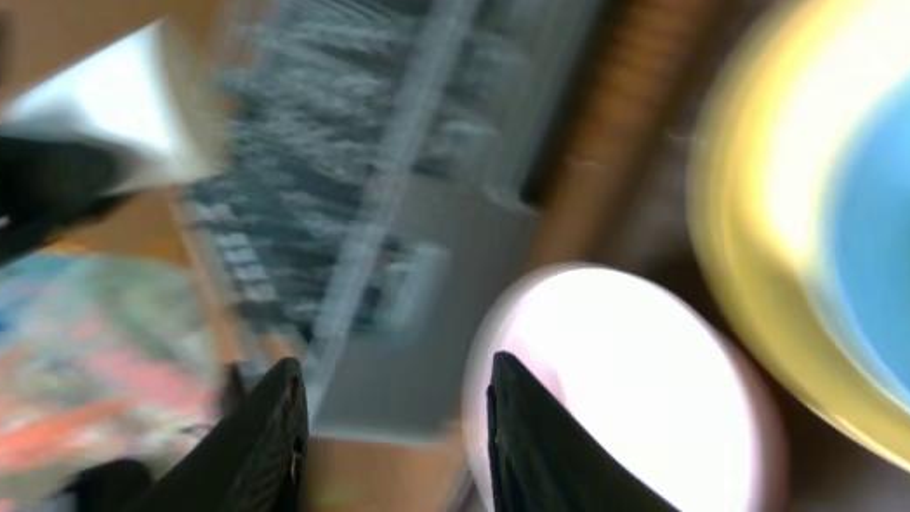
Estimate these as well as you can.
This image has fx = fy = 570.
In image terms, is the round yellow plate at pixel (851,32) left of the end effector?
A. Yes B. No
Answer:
B. No
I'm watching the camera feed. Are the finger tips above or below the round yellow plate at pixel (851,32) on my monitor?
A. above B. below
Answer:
B. below
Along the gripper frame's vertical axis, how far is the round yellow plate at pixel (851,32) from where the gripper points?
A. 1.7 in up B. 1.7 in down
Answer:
A. 1.7 in up
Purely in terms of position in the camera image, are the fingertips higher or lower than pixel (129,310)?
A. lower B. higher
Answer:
A. lower
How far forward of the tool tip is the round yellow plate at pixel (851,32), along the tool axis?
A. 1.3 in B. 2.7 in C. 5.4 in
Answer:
C. 5.4 in
